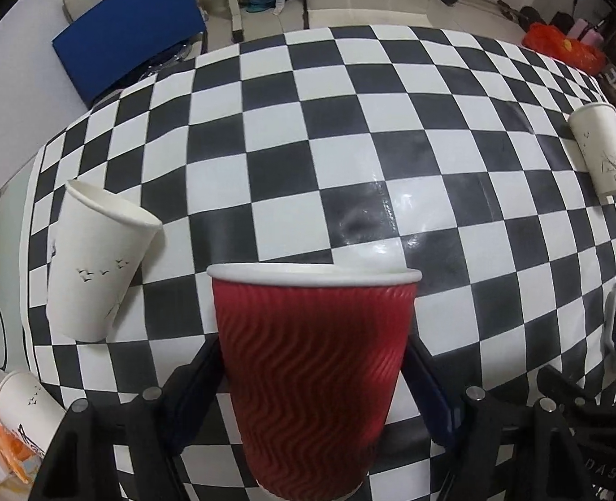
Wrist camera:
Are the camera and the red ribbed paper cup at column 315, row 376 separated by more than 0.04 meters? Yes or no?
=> yes
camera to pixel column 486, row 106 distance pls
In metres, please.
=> approximately 0.184 meters
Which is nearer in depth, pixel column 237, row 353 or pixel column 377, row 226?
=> pixel column 237, row 353
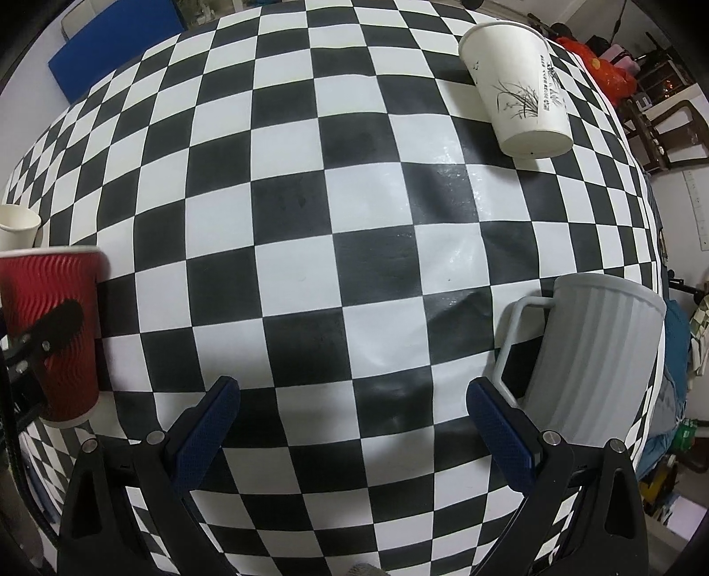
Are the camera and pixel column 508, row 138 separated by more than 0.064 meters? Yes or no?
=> yes
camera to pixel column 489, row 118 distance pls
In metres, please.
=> approximately 0.135 meters
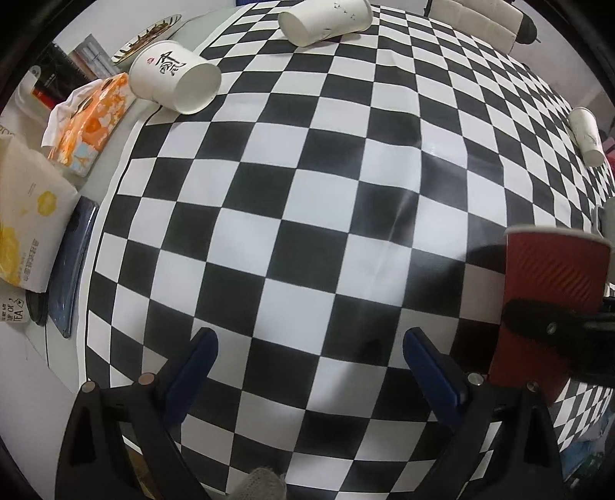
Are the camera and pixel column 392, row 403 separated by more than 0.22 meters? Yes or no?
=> no
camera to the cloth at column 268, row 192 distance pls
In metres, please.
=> approximately 0.154 meters
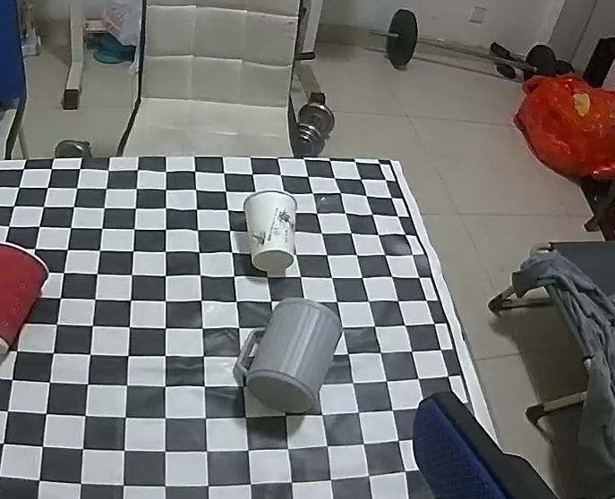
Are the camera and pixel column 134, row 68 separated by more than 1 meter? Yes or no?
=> yes
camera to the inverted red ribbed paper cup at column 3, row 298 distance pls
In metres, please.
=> approximately 0.537 meters
